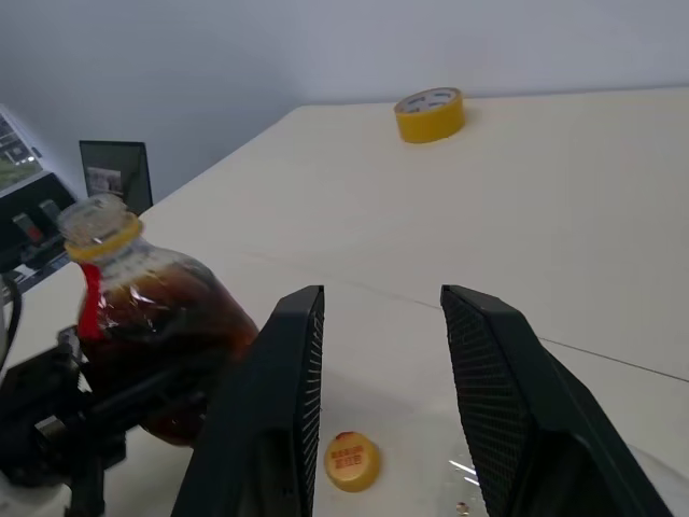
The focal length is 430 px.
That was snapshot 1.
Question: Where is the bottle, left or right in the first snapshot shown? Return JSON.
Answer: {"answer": "left"}

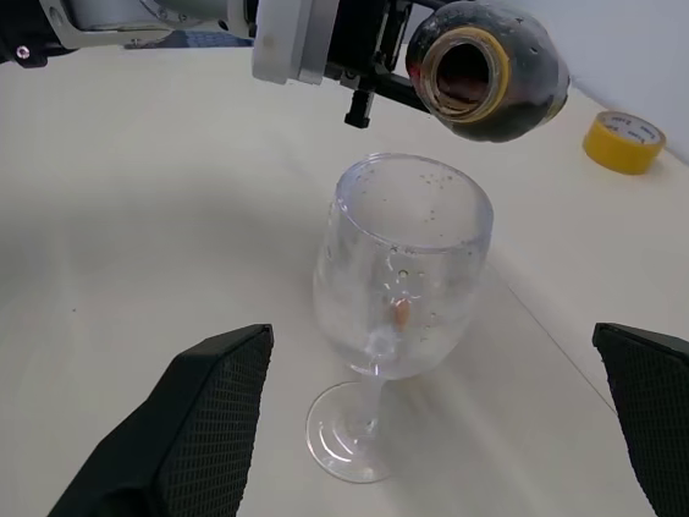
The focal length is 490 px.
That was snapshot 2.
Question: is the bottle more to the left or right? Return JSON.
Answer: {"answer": "right"}

